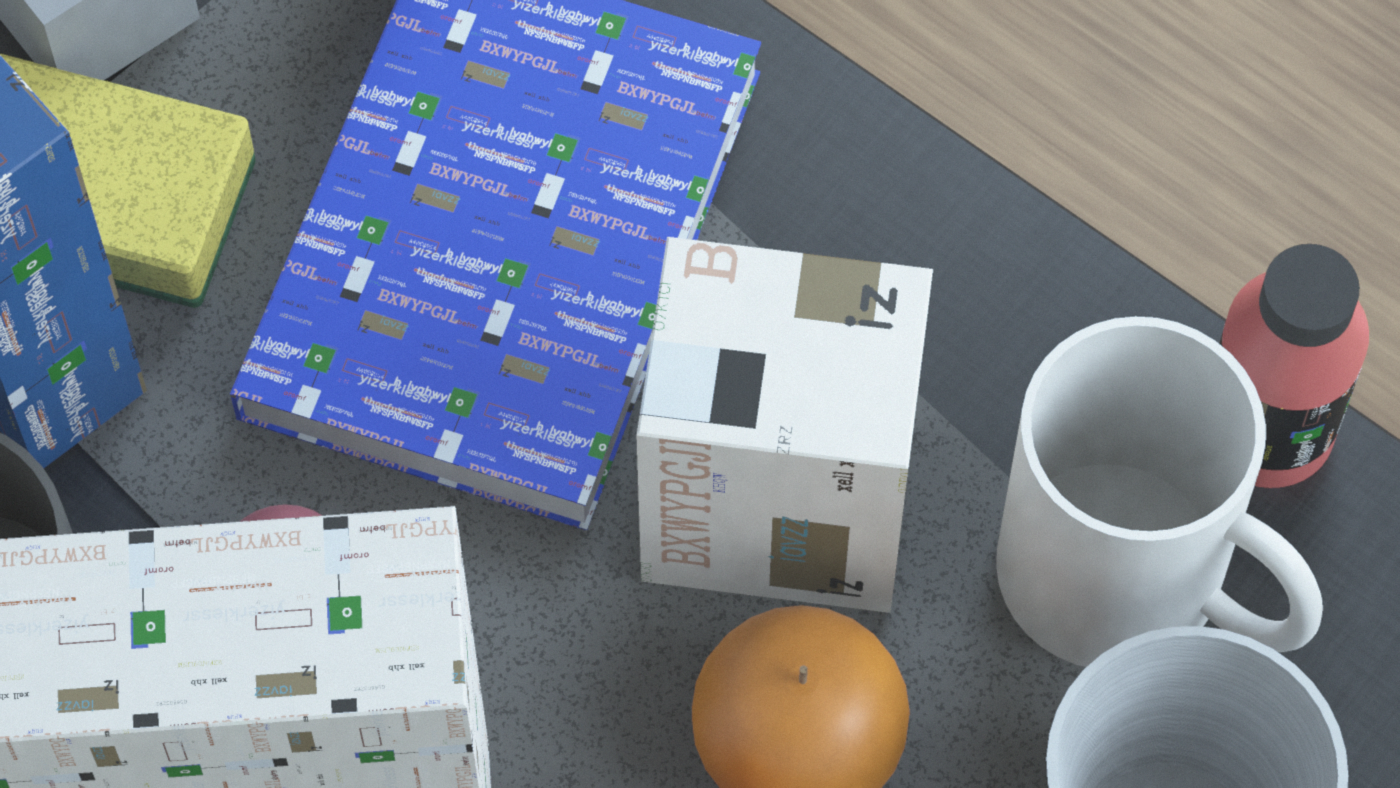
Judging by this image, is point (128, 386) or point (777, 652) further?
point (128, 386)

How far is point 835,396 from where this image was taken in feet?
4.091

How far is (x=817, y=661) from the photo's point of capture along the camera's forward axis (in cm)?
127.6

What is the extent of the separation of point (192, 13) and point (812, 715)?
357 mm

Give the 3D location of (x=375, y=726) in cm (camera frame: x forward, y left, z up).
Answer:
(112.9, 9.0, -9.2)

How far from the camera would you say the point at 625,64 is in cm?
140.9

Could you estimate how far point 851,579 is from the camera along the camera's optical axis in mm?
1327

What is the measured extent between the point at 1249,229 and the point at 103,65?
855mm

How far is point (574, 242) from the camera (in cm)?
138.1

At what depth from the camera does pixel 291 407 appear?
4.448 feet

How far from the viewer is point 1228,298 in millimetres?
2105

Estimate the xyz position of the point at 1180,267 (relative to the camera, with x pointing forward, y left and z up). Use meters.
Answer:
(2.112, -0.249, 0.065)

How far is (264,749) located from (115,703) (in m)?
0.045

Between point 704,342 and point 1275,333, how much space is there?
183mm

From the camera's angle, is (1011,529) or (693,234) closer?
(1011,529)

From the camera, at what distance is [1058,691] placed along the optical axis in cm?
133.9

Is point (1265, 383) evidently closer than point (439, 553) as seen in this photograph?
No

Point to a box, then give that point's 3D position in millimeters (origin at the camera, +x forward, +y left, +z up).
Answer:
(779, 423), at (1243, -24, -9)
